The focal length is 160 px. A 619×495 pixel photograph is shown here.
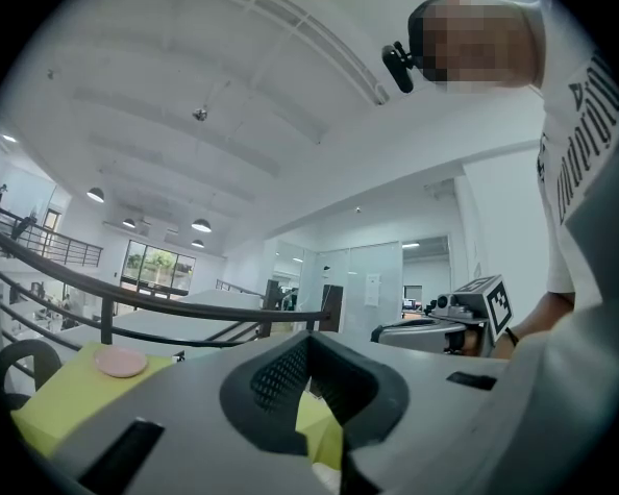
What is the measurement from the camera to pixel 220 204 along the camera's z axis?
5057 mm

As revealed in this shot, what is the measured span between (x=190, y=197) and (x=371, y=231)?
591.6cm

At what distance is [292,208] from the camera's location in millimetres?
2486

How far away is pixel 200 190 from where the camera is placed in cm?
426.7

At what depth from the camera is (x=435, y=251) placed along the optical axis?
474.4 centimetres

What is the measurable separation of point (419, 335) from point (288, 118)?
9.836 feet

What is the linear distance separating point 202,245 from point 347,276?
19.348 ft

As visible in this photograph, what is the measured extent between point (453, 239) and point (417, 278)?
11.368 ft

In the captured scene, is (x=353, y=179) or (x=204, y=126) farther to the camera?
(x=204, y=126)

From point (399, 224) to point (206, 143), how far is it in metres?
4.53

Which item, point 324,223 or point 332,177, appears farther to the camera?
point 324,223

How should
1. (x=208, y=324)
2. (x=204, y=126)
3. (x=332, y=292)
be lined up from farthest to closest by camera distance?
(x=204, y=126) > (x=208, y=324) > (x=332, y=292)

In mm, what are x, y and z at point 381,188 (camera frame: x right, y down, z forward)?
(674, -558, 1342)

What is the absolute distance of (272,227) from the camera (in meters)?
2.95

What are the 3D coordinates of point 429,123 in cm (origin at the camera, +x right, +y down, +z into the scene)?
(109.7, -114.7, 100.4)

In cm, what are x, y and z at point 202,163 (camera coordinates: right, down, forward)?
(-272.2, -216.0, 330.1)

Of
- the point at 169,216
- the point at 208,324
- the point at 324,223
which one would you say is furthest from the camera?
the point at 169,216

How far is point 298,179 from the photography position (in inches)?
104.04

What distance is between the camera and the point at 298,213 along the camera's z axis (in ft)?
7.57

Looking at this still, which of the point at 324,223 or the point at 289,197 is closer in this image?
the point at 289,197

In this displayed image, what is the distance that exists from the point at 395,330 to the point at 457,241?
10.392ft

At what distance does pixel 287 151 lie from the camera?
3012 millimetres

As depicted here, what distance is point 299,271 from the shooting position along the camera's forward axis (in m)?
4.56
